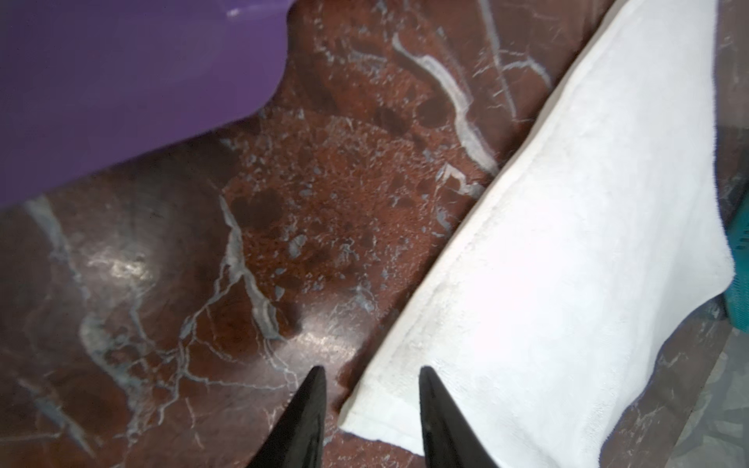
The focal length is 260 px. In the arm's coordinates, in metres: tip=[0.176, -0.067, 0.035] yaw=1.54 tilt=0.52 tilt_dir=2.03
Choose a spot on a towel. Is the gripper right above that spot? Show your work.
Towel: at (586, 252)
Where the gripper would land: (341, 338)
Error right in the image ≈ 0.170 m
Error up in the image ≈ 0.019 m
Image right, in the arm's axes = (cos(yaw), sin(yaw)) = (cos(1.54), sin(1.54)) = (0.031, 1.000)
Image up, in the arm's axes = (-sin(yaw), cos(yaw)) = (-1.000, 0.031)
Move = error right × image right + error up × image up = 0.170 × (0.031, 1.000) + 0.019 × (-1.000, 0.031) = (-0.014, 0.171) m
New position = tip + move = (0.176, -0.067) + (-0.014, 0.171) = (0.162, 0.104) m
Distance to move = √((-0.014)² + 0.171²) = 0.172 m
Lined up (within 0.02 m)? 0.172 ≥ 0.02, so no
